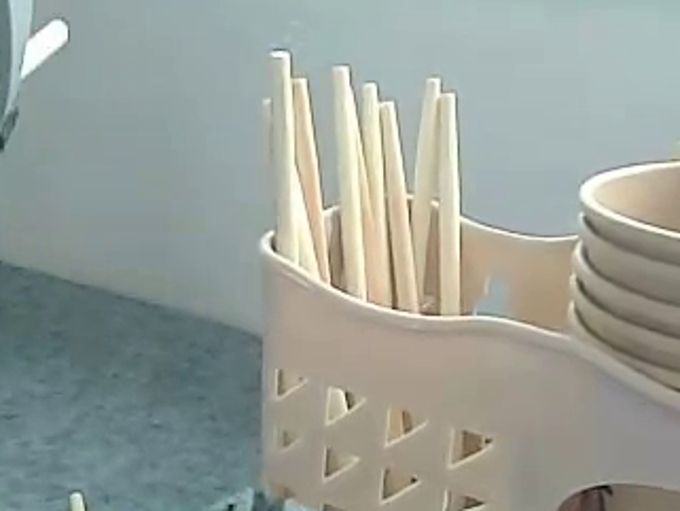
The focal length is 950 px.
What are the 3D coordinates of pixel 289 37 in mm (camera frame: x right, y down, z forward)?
(-27, -114, 515)

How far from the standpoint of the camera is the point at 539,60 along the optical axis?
0.458 metres

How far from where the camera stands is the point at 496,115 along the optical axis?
47.3 cm

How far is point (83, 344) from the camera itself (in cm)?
52.9

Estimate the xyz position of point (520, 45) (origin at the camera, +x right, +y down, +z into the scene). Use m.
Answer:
(0.084, -0.098, 0.460)

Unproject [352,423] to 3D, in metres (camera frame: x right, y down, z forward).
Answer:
(0.003, 0.038, 0.215)

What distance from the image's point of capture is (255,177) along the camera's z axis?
54.5cm

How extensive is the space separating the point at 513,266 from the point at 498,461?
0.074 metres

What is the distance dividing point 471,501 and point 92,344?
0.362 metres

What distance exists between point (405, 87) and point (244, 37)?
3.84 inches

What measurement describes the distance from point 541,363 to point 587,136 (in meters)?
0.291

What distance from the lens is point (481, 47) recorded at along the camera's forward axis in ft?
1.538

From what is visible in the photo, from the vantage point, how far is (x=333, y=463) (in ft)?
0.739

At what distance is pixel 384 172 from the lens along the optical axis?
0.254 meters

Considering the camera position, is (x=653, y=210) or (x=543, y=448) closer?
(x=543, y=448)

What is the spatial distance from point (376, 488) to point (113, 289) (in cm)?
42.6

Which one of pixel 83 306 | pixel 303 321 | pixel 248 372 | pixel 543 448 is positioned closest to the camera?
pixel 543 448

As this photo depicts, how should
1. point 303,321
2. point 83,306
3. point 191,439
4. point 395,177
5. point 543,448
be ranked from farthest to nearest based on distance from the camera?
point 83,306 > point 191,439 > point 395,177 > point 303,321 > point 543,448

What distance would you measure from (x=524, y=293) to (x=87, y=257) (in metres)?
0.418

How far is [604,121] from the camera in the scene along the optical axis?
17.72 inches

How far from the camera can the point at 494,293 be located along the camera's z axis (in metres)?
0.263

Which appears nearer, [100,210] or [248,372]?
[248,372]

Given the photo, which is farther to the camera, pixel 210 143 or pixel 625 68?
pixel 210 143
